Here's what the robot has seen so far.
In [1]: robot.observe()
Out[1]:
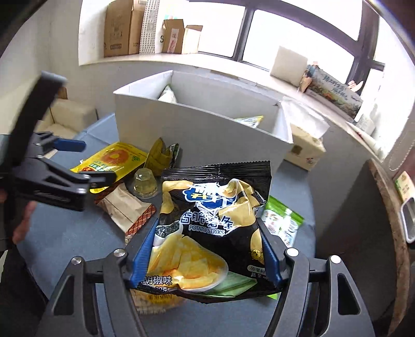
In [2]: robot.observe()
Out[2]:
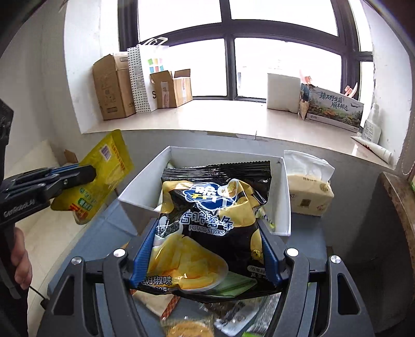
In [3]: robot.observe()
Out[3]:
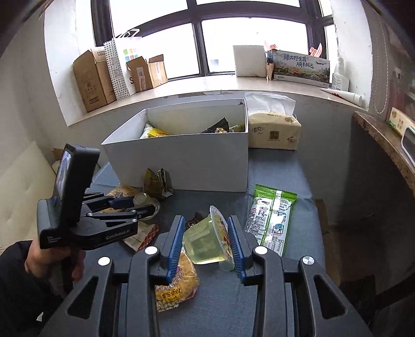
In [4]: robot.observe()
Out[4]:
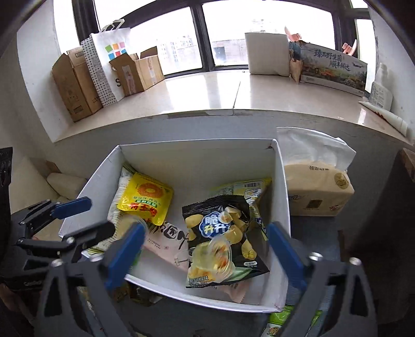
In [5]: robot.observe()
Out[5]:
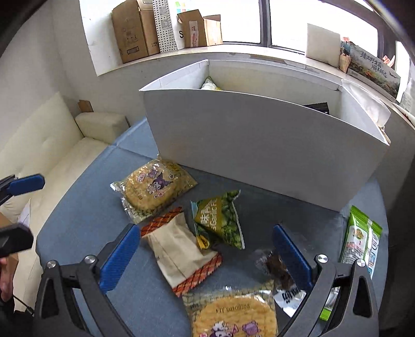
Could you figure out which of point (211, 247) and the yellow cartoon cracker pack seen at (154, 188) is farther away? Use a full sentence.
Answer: Ranking point (211, 247) and the yellow cartoon cracker pack seen at (154, 188) by depth, the farther comes out as the yellow cartoon cracker pack seen at (154, 188).
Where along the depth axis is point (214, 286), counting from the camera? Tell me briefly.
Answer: Point (214, 286) is at a depth of 13.2 centimetres.
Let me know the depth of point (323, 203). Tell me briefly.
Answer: Along the camera's viewing axis, point (323, 203) is 16.3 centimetres out.
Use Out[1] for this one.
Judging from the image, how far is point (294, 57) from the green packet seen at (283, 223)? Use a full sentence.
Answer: The direct distance between point (294, 57) and the green packet seen at (283, 223) works out to 75.3 centimetres.
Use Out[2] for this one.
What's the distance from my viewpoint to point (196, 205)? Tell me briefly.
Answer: The distance between the lens and point (196, 205) is 10.8 centimetres.
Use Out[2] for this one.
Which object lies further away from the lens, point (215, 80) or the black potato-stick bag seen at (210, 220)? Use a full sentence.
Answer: Between point (215, 80) and the black potato-stick bag seen at (210, 220), the more distant from the lens is point (215, 80).
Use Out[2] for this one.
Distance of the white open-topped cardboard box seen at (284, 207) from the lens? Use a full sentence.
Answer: The camera is separated from the white open-topped cardboard box seen at (284, 207) by 24.3 centimetres.
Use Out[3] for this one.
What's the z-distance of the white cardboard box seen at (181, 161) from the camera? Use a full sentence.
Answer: Relative to the camera, the white cardboard box seen at (181, 161) sits at a depth of 26.6 centimetres.
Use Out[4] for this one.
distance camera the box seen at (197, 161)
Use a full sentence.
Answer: The range from the camera to the box seen at (197, 161) is 26.1 centimetres.
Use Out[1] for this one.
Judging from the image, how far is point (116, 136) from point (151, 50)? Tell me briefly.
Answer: distance from point (116, 136) to point (151, 50) is roughly 65.3 centimetres
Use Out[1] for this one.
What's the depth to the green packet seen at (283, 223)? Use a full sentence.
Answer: Relative to the camera, the green packet seen at (283, 223) sits at a depth of 22.0 centimetres.
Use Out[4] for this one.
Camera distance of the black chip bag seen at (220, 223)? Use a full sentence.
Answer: Seen from the camera, the black chip bag seen at (220, 223) lies at a depth of 19.3 centimetres.
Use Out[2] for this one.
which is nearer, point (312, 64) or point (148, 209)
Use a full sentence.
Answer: When point (312, 64) and point (148, 209) are compared by distance to the camera, the closer is point (148, 209).
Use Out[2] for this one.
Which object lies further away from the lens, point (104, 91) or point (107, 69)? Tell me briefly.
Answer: For point (104, 91) versus point (107, 69), the deeper object is point (104, 91).
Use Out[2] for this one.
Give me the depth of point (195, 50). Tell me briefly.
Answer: In camera coordinates, point (195, 50) has a depth of 75.6 centimetres.
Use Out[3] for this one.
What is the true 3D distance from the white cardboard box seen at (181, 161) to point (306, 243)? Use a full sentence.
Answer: The distance of the white cardboard box seen at (181, 161) from point (306, 243) is about 24.3 centimetres.
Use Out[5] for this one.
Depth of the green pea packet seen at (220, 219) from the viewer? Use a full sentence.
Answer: The distance from the camera to the green pea packet seen at (220, 219) is 14.5 centimetres.
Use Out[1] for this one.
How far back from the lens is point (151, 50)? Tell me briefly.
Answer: From the lens, point (151, 50) is about 59.7 centimetres away.
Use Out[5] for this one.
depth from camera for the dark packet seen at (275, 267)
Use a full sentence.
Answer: Looking through the camera, the dark packet seen at (275, 267) is about 12.4 centimetres away.
